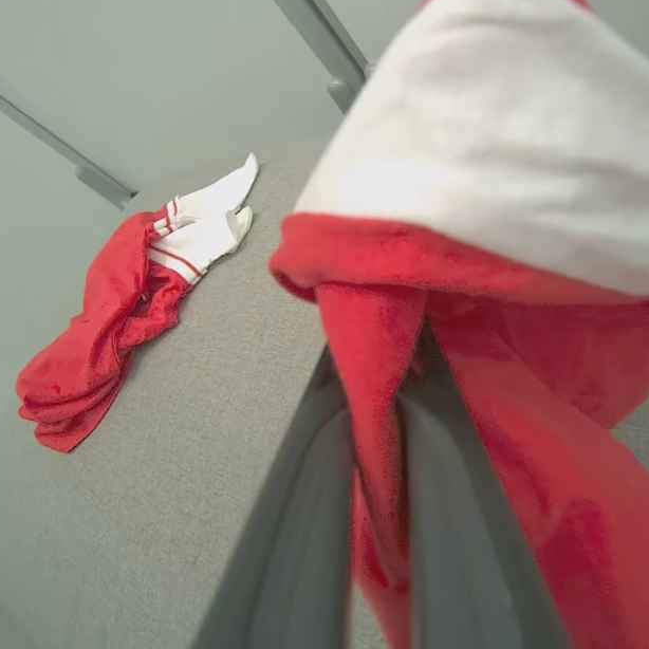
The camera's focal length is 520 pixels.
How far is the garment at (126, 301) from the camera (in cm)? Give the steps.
Physical size ≈ 28.4 cm
Edge pixels: (33, 421), (225, 176)
Size in pixels = √((225 − 33)² + (421 − 176)²) = 311 px
Distance from the camera = focal length × physical size / size in pixels = 520 × 28.4 / 311 = 47.5 cm
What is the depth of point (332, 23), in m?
0.721
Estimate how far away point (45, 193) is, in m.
1.299
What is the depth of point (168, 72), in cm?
92.8
